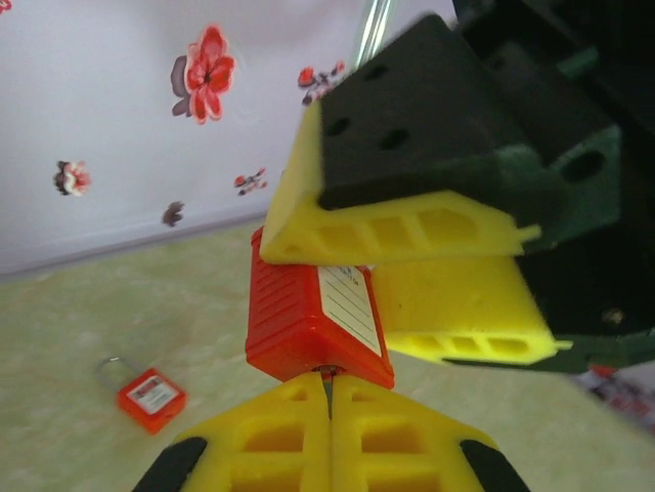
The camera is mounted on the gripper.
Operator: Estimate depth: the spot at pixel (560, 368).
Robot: The spot at pixel (560, 368) appears at a camera distance of 10.7cm.
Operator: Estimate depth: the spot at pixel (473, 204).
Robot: The spot at pixel (473, 204) appears at a camera distance of 6.6cm.
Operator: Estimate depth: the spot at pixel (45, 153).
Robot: The spot at pixel (45, 153) appears at a camera distance of 42.7cm.
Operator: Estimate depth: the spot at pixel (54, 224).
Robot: The spot at pixel (54, 224) appears at a camera distance of 47.2cm.
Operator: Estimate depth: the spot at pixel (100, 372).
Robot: The spot at pixel (100, 372) appears at a camera distance of 37.4cm.
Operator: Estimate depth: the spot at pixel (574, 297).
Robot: The spot at pixel (574, 297) appears at a camera distance of 9.7cm.
